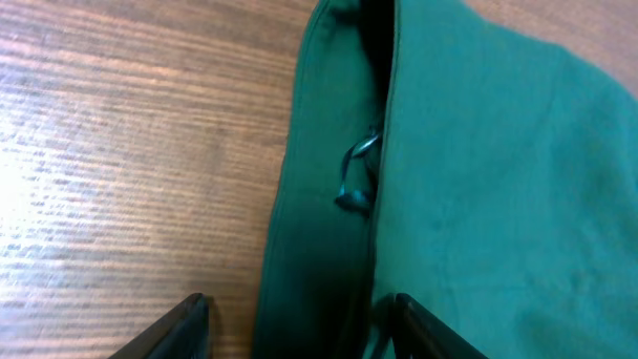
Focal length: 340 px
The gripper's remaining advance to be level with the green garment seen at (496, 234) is 5.3 cm.
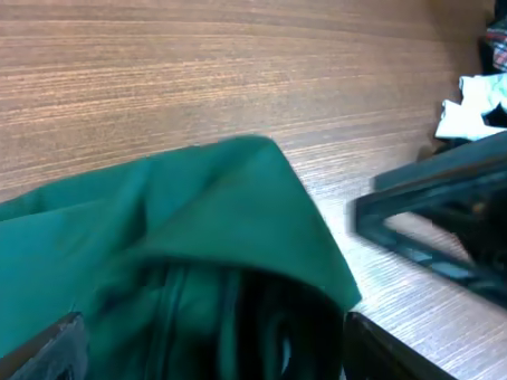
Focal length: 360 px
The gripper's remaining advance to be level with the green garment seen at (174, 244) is 12.2 cm.
